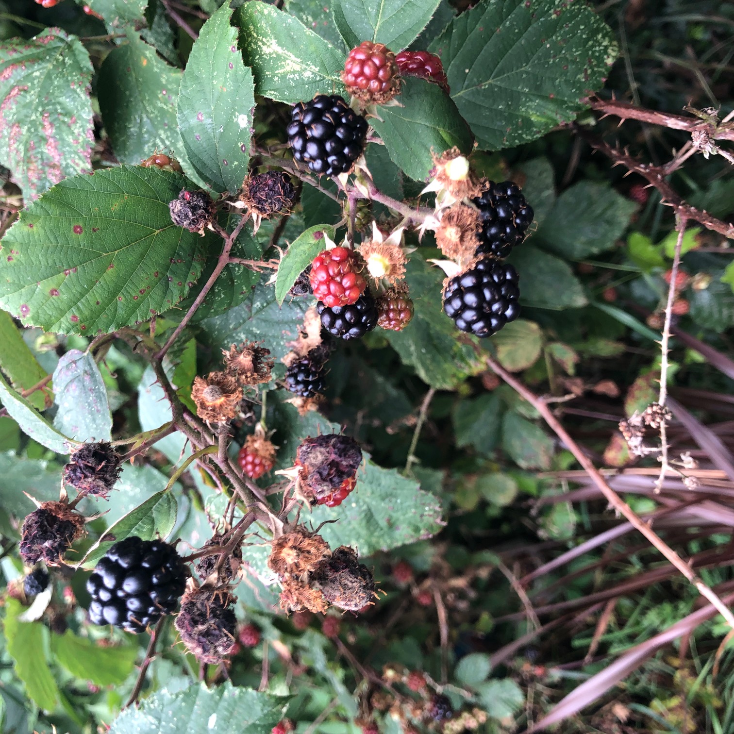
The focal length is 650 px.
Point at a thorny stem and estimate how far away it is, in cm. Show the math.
Position in the image: (666, 351)
Endpoints: (657, 490), (679, 216)
Apparent span = √((679 − 657)² + (490 − 216)²) = 275 px
True span ≈ 7.2 cm
Depth = focal length × true span / apparent span = 650 × 7.2 / 275 = 17.0 cm
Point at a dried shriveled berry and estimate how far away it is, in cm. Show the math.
Position in the image: (208, 623)
Endpoints: (203, 586), (212, 663)
Apparent span = √((212 − 203)² + (663 − 586)²) = 78 px
True span ≈ 1.6 cm
Depth = focal length × true span / apparent span = 650 × 1.6 / 78 = 13.3 cm
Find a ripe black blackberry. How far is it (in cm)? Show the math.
Position in the image: (136, 584)
Endpoints: (90, 619), (176, 553)
Apparent span = √((176 − 90)² + (619 − 553)²) = 108 px
True span ≈ 2.1 cm
Depth = focal length × true span / apparent span = 650 × 2.1 / 108 = 12.6 cm
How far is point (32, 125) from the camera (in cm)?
17.2
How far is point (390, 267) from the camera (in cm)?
13.4
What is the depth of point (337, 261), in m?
0.127
